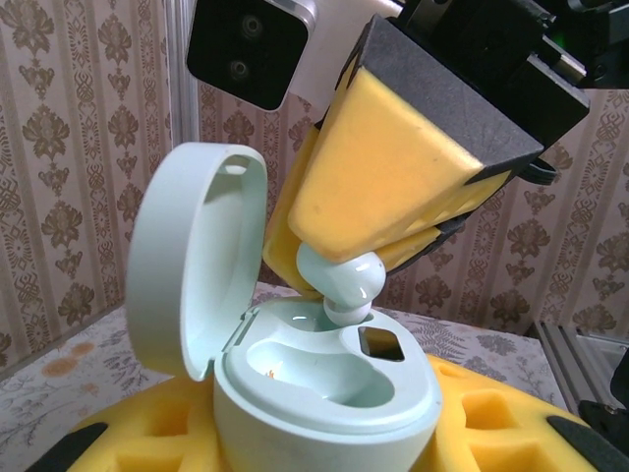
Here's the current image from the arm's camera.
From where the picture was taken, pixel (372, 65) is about 8.3 cm away.
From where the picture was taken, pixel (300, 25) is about 13.6 cm away.
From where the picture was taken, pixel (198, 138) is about 79.1 cm away.
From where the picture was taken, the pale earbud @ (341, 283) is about 8.5 cm away.
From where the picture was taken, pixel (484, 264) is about 70.0 cm away.
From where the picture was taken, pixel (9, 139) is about 48.4 cm away.
